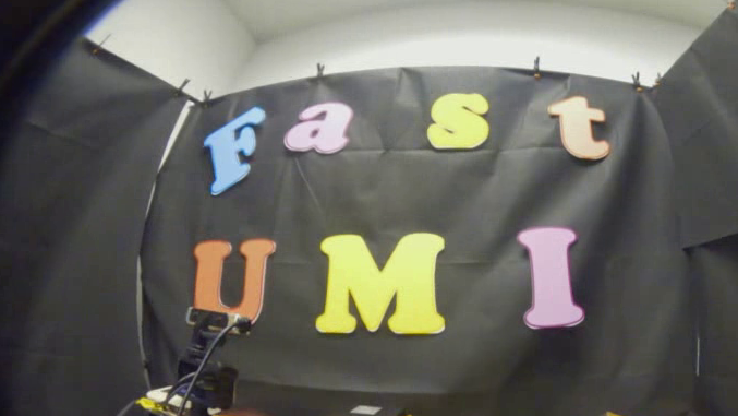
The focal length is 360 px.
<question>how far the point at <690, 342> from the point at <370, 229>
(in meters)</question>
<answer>0.971 m</answer>
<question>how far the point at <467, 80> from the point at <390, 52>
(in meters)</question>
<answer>0.659 m</answer>
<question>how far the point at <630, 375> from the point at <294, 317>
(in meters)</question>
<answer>0.942 m</answer>
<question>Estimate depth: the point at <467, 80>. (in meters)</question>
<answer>1.134 m</answer>
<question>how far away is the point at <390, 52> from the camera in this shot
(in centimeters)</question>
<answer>161.7 cm</answer>
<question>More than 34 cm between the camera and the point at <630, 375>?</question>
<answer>yes</answer>
